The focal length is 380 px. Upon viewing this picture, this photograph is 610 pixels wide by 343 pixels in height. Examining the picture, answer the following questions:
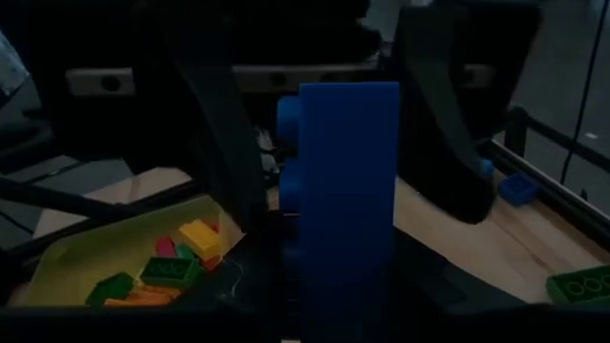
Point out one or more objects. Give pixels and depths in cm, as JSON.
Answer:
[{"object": "chunky blue plastic brick", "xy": [346, 196], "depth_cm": 7.5}]

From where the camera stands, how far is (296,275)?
80 millimetres

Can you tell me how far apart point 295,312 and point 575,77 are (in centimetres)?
263.8

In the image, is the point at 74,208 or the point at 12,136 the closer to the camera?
the point at 74,208

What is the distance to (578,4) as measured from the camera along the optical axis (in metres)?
2.89

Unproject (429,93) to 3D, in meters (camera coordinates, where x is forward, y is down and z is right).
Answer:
(0.110, -0.023, 0.036)

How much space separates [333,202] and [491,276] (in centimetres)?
40.5

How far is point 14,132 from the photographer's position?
2.720 feet

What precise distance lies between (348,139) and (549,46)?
2995mm

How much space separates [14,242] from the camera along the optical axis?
23.01 inches

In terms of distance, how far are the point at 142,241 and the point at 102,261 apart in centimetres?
6.3

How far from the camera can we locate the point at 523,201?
47.0 centimetres

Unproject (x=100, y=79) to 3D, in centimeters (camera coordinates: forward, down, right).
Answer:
(12.4, -3.1, -7.0)

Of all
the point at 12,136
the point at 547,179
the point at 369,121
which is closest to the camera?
the point at 369,121

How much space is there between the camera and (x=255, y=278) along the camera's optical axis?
0.07m

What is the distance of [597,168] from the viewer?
5.236ft

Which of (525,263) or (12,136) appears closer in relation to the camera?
(525,263)

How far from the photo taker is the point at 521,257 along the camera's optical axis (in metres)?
0.42
